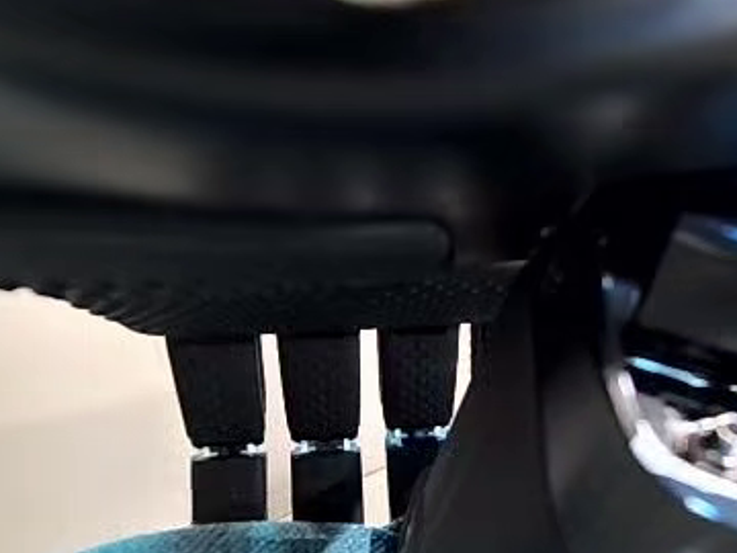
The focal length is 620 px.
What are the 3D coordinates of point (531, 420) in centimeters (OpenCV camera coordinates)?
(1.8, 1.6, 6.5)

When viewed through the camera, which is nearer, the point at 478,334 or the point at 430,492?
the point at 430,492

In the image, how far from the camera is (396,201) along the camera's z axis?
67 mm

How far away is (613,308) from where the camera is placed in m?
0.061

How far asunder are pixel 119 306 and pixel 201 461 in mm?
51

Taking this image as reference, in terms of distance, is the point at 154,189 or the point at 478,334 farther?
the point at 478,334

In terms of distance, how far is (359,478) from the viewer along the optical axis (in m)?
0.133

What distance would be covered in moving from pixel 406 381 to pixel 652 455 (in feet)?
0.233

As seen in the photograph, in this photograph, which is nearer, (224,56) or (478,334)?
(224,56)

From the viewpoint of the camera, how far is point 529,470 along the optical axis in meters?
0.065

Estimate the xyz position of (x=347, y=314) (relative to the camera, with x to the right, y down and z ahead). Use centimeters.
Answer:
(-0.3, 0.6, 9.8)

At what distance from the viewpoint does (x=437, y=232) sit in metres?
0.070

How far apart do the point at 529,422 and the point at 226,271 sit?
40 millimetres

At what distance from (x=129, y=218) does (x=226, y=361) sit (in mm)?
52

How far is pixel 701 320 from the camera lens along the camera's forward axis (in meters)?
0.064

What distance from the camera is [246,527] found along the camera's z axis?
10.8 centimetres

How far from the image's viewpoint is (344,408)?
0.126 metres

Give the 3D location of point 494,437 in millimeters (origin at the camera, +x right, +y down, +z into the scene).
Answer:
(15, 18, 69)

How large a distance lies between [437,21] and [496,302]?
0.043 m

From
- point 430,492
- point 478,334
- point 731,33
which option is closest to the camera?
point 731,33

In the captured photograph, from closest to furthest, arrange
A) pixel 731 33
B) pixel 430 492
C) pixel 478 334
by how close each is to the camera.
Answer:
pixel 731 33 → pixel 430 492 → pixel 478 334

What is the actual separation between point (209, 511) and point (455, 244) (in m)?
0.082

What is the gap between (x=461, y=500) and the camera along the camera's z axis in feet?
0.238
